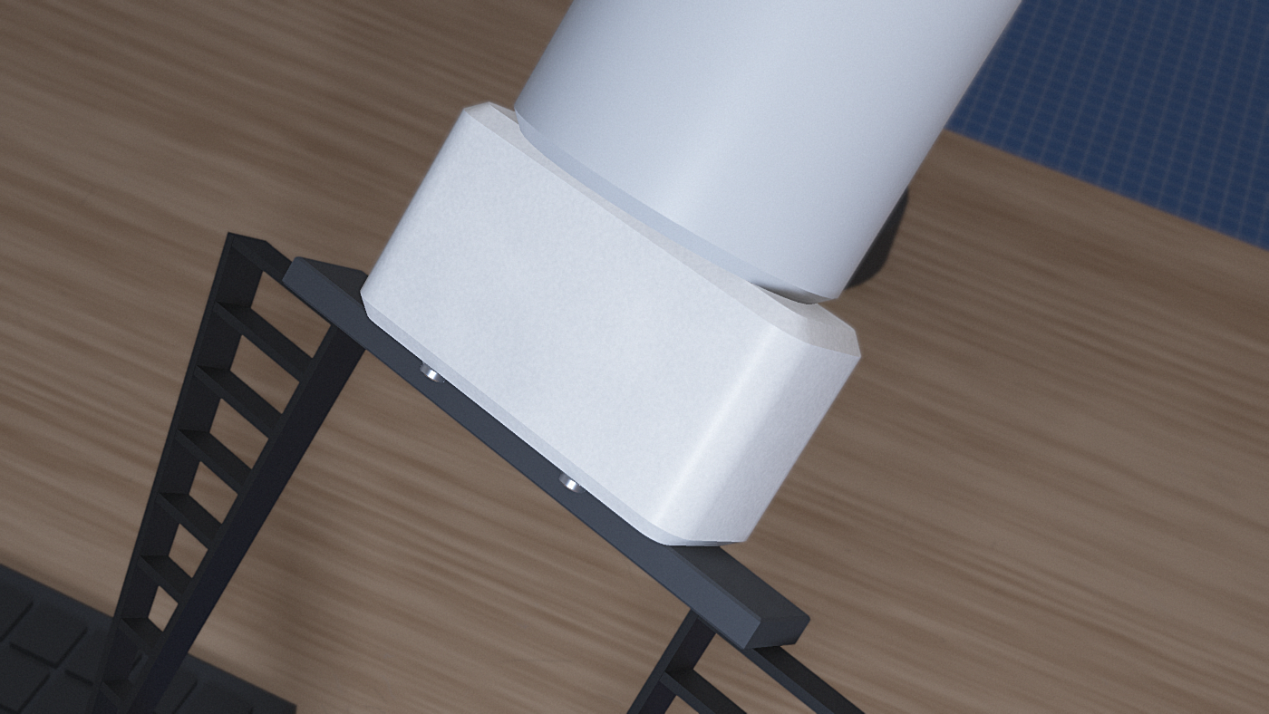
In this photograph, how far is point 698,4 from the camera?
29.7cm

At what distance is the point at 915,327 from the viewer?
2.525 feet

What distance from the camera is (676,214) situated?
11.80 inches

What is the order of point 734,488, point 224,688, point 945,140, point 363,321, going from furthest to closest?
point 945,140
point 224,688
point 363,321
point 734,488

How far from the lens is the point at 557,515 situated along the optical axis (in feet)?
2.20

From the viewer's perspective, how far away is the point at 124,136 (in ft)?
2.51

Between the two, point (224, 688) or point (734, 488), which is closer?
point (734, 488)

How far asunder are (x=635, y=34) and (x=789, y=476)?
0.41 m

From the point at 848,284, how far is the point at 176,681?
1.044 feet

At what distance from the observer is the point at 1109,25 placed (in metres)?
2.54

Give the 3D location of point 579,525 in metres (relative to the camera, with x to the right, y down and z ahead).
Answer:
(-0.019, 0.058, 0.669)

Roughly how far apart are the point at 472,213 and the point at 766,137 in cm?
5.9

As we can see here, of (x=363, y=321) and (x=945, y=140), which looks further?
(x=945, y=140)

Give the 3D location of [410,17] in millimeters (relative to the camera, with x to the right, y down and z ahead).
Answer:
(-98, -148, 851)

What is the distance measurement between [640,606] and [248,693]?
0.446 ft

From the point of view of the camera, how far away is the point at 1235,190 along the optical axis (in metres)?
2.34

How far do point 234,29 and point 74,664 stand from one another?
338 millimetres

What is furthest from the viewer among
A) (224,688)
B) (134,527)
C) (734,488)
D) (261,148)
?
(261,148)

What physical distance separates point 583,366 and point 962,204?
0.54 m

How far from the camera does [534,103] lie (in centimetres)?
31.5

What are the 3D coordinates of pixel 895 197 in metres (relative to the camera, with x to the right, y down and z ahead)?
(0.043, -0.026, 0.319)

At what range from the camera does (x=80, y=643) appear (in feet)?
1.92
